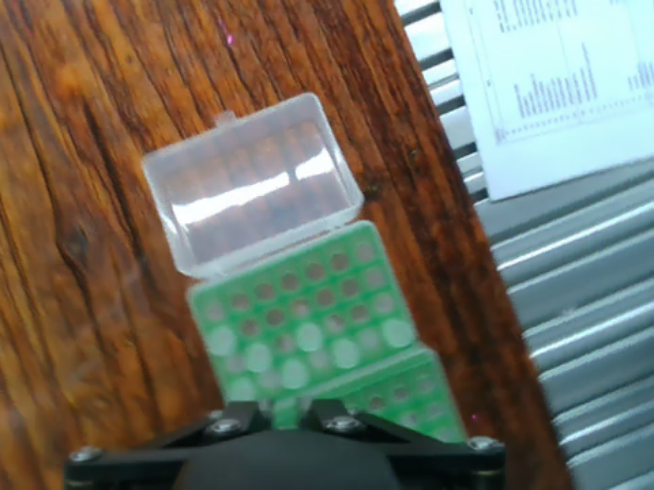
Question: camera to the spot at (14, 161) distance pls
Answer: 48.2 centimetres.

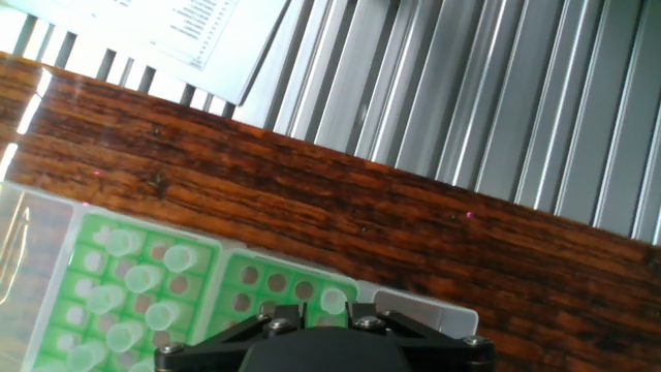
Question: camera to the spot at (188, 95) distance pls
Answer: 43.1 centimetres.

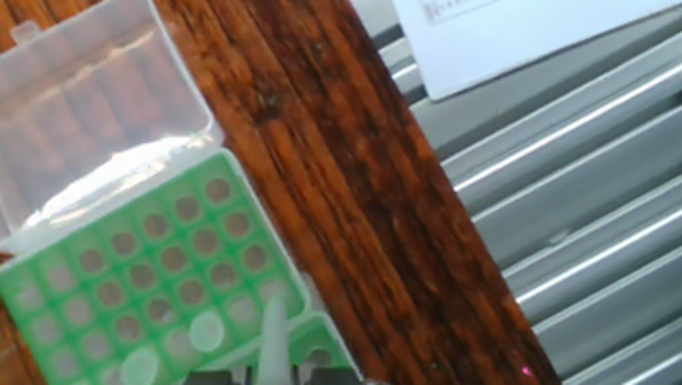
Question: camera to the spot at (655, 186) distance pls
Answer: 56.2 centimetres.

